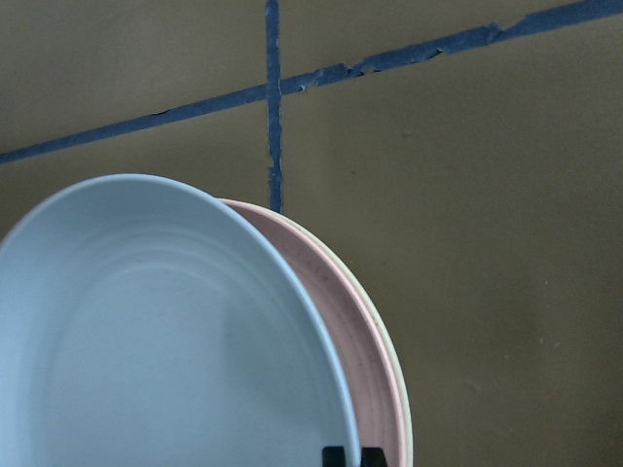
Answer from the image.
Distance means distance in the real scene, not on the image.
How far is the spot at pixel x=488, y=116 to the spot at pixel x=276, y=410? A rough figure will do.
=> About 166 millimetres apart.
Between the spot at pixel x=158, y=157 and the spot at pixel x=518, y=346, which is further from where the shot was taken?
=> That would be the spot at pixel x=158, y=157.
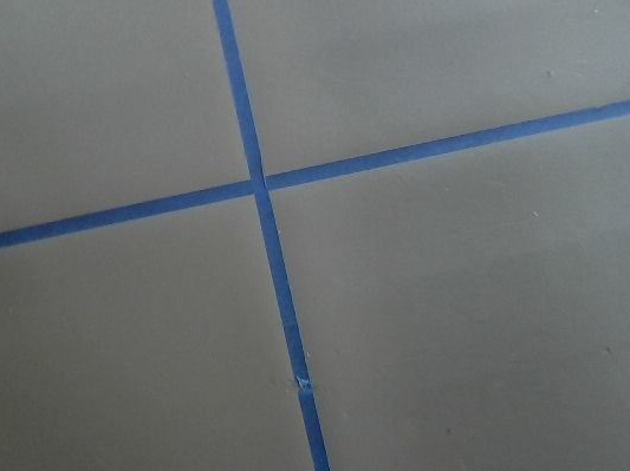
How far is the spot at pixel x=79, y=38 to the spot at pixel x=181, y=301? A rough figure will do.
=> About 182 millimetres apart.
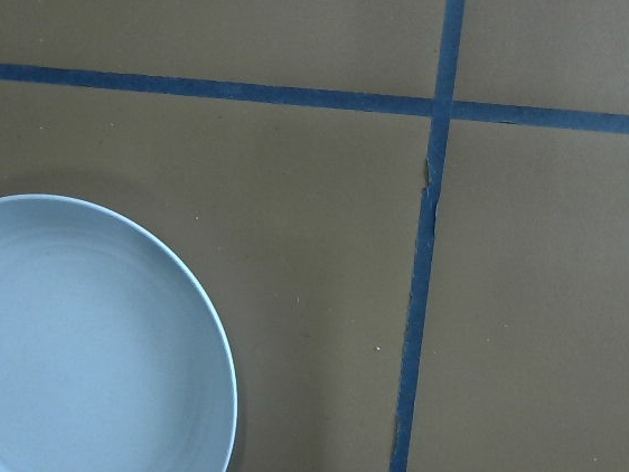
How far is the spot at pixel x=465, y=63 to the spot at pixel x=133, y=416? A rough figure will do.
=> About 286 millimetres apart.
